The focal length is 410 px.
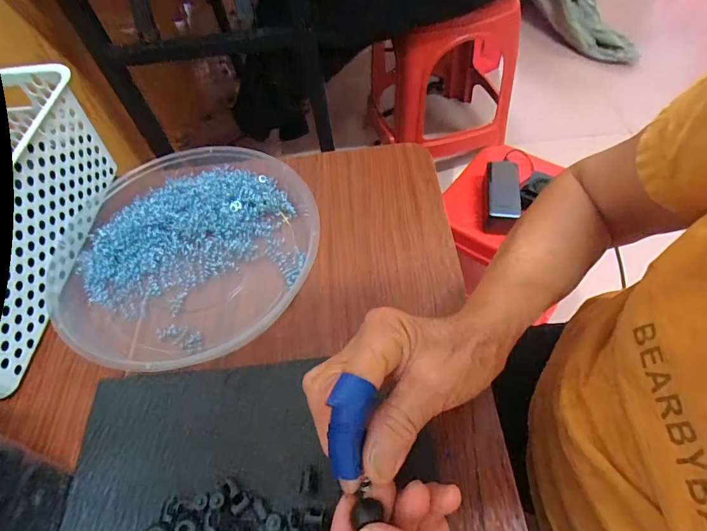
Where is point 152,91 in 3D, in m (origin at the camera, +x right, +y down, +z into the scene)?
(-0.518, -0.449, 1.053)

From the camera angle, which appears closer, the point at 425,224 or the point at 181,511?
the point at 181,511

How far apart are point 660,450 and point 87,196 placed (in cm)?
50.7

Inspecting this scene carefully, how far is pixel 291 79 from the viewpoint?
976 millimetres

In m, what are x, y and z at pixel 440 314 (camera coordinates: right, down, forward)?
(0.072, 0.041, 0.341)

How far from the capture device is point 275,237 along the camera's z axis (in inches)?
15.44

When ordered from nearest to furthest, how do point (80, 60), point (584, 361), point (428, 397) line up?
point (428, 397)
point (584, 361)
point (80, 60)

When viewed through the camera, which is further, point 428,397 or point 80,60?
point 80,60

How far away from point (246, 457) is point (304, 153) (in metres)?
1.099

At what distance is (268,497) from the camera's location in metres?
0.266

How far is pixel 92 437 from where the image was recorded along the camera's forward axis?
295 millimetres

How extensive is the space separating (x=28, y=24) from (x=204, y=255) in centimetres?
55.8

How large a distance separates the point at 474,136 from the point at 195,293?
0.887 meters

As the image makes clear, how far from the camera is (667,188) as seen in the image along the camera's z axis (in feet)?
0.846

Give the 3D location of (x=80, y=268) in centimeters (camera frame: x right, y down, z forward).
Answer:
(-25.2, 0.3, 37.7)

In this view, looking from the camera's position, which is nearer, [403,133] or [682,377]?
[682,377]

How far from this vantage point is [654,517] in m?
0.236

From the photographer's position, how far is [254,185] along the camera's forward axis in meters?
0.407

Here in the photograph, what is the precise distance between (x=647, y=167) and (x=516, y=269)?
106 millimetres

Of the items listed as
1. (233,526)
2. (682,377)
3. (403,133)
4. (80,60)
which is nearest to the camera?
(682,377)

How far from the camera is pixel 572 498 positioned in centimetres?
29.3

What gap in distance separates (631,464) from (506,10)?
2.907 feet

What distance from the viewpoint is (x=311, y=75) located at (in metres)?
0.969
